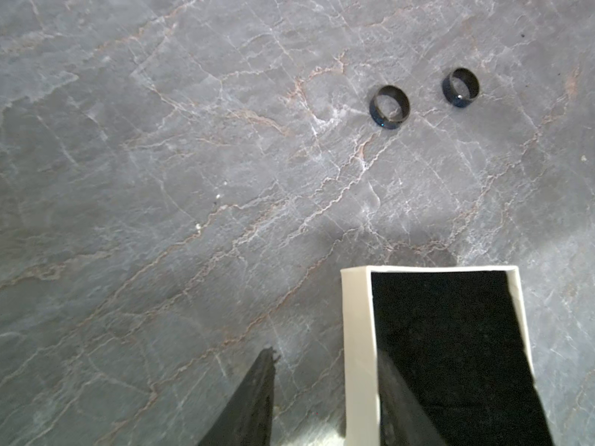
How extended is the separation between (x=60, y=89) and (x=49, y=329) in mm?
92

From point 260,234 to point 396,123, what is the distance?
0.093 metres

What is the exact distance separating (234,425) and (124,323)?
0.219ft

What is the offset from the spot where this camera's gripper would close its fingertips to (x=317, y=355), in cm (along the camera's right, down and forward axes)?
(-0.1, 0.7, 1.9)

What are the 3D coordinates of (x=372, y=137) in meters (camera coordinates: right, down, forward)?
(0.043, -0.045, 0.137)

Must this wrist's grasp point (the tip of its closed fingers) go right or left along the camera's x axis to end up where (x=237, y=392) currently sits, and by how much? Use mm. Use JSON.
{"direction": "left", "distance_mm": 27}

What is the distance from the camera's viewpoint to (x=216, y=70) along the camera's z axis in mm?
130

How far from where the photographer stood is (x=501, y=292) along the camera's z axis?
0.114 m

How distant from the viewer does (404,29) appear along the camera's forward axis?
15.4 cm

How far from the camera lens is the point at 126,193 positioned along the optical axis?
0.376ft

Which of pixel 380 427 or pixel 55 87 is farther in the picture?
pixel 55 87

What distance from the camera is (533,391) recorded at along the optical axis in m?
0.112

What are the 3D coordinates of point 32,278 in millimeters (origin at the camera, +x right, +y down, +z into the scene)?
(-99, 20, 105)

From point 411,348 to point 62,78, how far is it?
0.186 meters

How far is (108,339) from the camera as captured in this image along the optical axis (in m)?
0.105

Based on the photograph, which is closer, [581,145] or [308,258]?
[308,258]

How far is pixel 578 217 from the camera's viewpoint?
150 mm

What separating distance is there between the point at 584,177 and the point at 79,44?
0.308 m

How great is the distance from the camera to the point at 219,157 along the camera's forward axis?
0.403 feet

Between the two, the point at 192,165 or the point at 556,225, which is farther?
the point at 556,225

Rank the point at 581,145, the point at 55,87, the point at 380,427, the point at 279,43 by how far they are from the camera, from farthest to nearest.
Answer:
the point at 581,145
the point at 279,43
the point at 55,87
the point at 380,427

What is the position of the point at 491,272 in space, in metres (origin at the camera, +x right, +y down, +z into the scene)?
(0.097, 0.023, 0.115)

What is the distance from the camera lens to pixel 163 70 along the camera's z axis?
12.6 cm

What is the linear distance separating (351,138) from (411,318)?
3.56 inches

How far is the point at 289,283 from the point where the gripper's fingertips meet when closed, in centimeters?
3.5

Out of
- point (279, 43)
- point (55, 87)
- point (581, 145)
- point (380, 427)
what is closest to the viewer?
point (380, 427)

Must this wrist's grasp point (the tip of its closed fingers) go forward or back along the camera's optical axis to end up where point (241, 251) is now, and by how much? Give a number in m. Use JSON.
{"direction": "forward", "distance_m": 0.022}
